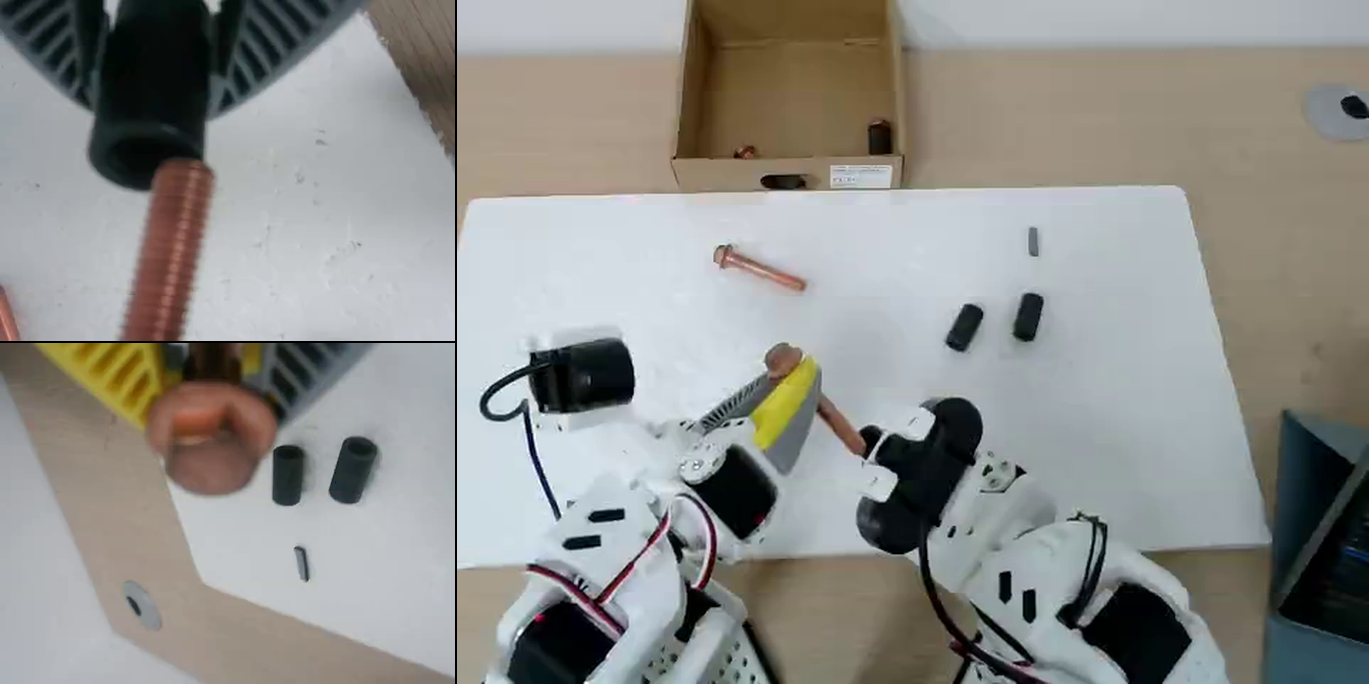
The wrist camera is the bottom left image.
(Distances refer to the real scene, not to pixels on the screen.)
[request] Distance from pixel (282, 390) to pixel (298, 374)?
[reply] Approximately 0.6 centimeters.
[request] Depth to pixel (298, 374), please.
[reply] 7.4 centimeters, roughly.
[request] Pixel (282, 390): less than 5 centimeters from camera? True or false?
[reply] False
